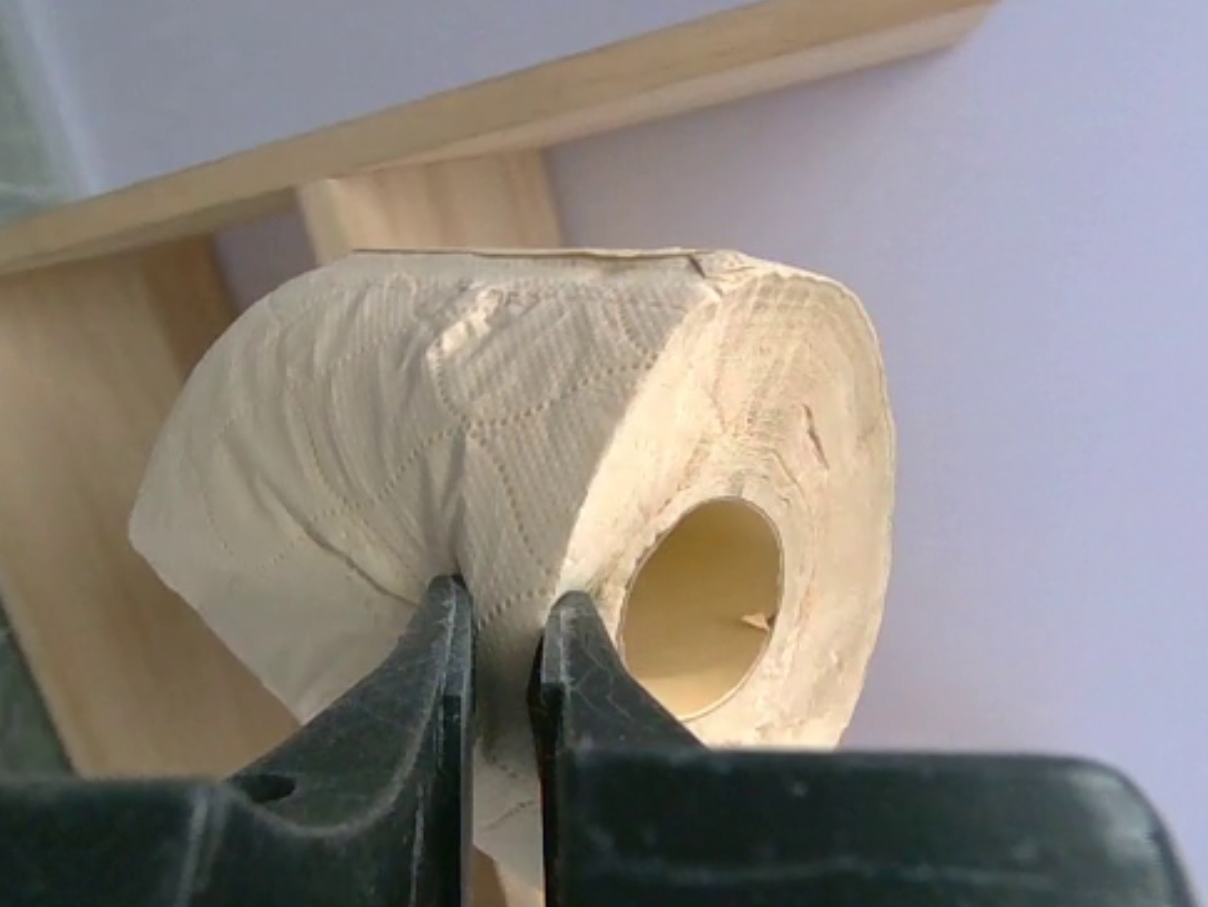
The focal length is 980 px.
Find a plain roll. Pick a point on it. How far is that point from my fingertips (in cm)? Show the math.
Where the fingertips would meet: at (543, 592), depth ≈ 14.9 cm
Plain roll: at (653, 432), depth ≈ 14.7 cm
Ahead = object depth − fingertip depth = 14.7 − 14.9 = -0.2 cm
Right of the fingertips ≈ 1.6 cm
Down from the fingertips ≈ -2.4 cm
Straight-line distance = √(ahead² + right² + down²) = √((-0.2)² + 1.6² + (-2.4)²) = 2.9 cm
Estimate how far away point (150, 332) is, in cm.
52.0
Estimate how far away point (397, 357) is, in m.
0.158
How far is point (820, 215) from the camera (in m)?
0.464
